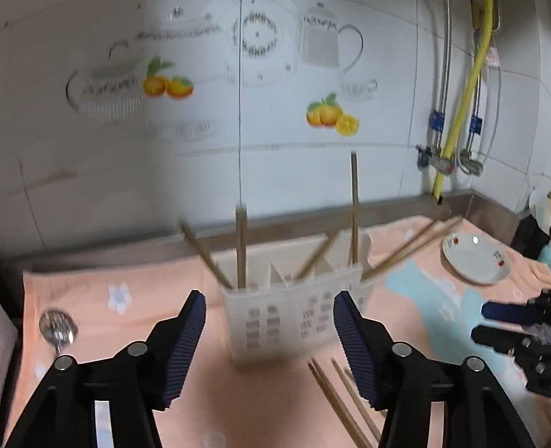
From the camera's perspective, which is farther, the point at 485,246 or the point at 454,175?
the point at 454,175

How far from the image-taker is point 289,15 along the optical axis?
288 mm

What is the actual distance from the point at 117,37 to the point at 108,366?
1.143 ft

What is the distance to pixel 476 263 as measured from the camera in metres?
0.485

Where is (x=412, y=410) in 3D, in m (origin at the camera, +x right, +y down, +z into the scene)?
(0.035, 0.047, 0.050)

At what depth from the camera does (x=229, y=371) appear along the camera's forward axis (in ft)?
0.982

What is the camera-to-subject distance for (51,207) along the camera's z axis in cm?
28.7

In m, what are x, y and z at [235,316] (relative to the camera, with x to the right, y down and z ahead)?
(-0.039, 0.090, 0.249)

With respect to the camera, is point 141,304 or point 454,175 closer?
point 141,304

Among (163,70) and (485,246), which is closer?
(163,70)

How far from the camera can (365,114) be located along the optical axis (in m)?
0.403

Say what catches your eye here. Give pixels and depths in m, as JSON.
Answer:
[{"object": "white plate", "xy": [475, 258], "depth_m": 0.497}, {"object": "white utensil caddy", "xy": [292, 317], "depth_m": 0.272}, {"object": "metal spoon", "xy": [56, 330], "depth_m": 0.277}, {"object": "tiled wall", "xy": [240, 90], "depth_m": 0.322}, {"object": "peach-coloured towel", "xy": [162, 304], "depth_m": 0.363}]

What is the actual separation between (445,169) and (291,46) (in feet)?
1.173

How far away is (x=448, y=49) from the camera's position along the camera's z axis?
1.115 feet

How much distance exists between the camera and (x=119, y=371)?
0.200ft

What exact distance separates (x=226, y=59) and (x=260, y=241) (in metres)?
0.265

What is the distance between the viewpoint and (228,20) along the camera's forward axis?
268 millimetres

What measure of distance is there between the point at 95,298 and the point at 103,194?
0.158 metres
